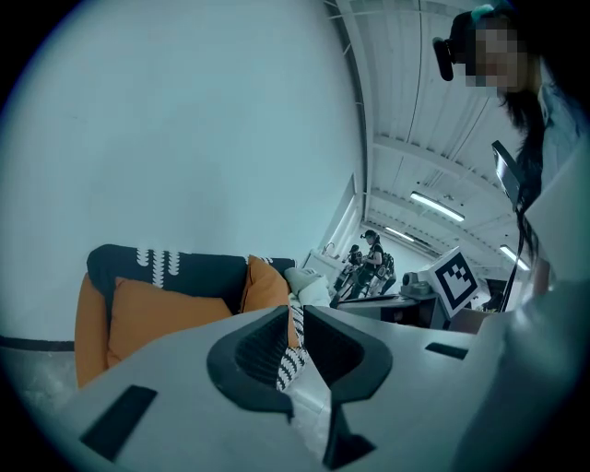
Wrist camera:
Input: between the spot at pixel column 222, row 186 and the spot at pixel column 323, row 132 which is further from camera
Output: My answer is the spot at pixel column 323, row 132.
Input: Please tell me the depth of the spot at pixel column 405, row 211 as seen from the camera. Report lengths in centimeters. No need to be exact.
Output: Looks like 339 centimeters.
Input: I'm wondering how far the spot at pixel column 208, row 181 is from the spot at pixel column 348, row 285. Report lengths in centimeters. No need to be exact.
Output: Best guess: 246 centimeters.
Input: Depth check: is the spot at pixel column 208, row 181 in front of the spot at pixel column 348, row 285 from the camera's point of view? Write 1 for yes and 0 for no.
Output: 1
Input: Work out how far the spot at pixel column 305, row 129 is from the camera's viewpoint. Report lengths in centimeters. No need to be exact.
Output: It's about 87 centimeters away.
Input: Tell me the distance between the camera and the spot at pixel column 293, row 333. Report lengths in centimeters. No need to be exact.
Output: Close to 71 centimeters.
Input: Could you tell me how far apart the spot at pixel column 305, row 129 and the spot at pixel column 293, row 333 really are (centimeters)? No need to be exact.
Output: About 135 centimeters.
